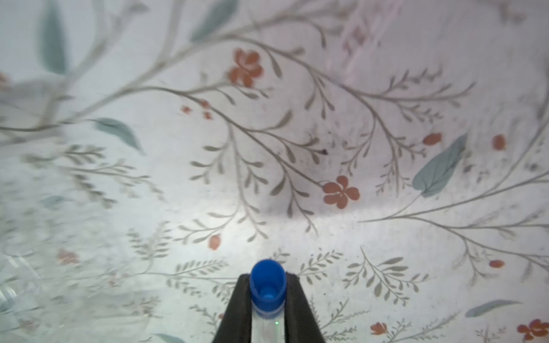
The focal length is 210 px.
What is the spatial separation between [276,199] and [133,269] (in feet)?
0.359

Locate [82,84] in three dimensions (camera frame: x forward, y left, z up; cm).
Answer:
(9.8, 9.5, 4.0)

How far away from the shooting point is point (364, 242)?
12.3 centimetres

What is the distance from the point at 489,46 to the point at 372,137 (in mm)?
56

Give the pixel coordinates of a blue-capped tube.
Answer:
(265, 328)

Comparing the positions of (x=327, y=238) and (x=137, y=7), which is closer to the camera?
(x=137, y=7)

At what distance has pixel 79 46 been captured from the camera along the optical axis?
93 mm

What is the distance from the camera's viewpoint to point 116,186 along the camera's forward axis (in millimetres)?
117

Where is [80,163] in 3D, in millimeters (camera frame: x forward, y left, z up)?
(112, 109, 4)

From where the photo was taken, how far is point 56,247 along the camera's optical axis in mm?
133

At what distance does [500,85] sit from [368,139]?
0.190ft

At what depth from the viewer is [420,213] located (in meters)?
0.116

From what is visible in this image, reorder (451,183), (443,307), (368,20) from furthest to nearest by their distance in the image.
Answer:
(443,307) > (451,183) > (368,20)

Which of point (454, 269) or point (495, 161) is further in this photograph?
point (454, 269)

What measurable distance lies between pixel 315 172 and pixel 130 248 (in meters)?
0.125

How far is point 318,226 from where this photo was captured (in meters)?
0.121

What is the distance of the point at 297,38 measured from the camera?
8.9 cm

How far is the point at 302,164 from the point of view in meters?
0.108
